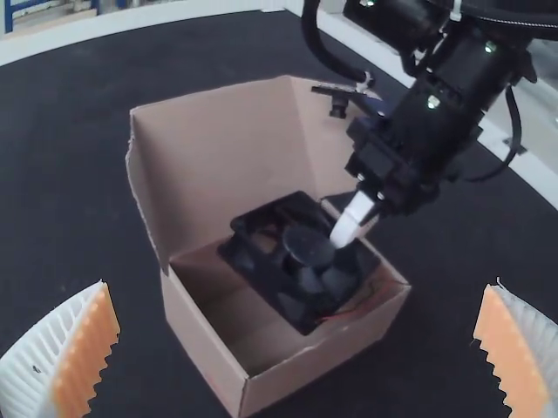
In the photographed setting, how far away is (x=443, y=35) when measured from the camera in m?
0.27

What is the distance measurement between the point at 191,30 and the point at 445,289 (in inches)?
29.15

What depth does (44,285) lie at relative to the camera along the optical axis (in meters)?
0.43

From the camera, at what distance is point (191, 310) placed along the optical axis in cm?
34.7

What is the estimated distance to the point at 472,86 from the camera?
0.26m

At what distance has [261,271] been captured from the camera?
31.8cm

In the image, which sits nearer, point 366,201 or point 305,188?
point 366,201

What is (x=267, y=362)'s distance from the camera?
0.43m

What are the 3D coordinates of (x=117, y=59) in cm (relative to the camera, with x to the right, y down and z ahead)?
(-34.2, -29.5, 79.3)

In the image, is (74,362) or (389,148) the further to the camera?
(389,148)

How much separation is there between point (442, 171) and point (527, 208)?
18.82 inches

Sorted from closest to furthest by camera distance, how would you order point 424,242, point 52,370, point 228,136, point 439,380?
point 52,370 → point 228,136 → point 439,380 → point 424,242

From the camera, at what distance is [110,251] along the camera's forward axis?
483 millimetres

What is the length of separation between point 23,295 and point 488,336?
45.1cm

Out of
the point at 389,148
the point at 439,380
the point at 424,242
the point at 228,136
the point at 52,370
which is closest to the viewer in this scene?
the point at 52,370

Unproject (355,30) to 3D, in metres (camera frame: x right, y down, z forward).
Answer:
(0.134, -0.464, 1.103)

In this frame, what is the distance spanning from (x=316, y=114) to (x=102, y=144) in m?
0.34

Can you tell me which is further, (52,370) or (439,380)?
(439,380)

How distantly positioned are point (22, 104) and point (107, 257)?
1.257 feet

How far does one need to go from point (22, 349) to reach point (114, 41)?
0.91 m

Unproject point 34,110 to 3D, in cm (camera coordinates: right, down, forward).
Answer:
(-42.8, -17.3, 64.1)

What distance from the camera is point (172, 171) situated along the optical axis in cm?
38.3

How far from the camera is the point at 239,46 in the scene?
906 mm
